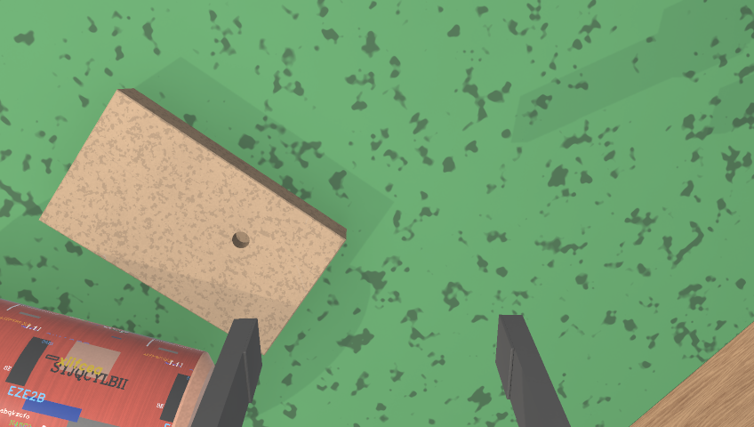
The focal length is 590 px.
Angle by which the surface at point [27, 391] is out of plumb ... 52°
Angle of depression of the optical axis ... 77°
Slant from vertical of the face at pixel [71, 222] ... 90°
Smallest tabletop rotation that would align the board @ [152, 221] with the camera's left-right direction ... 35°
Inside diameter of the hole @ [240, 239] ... 7mm
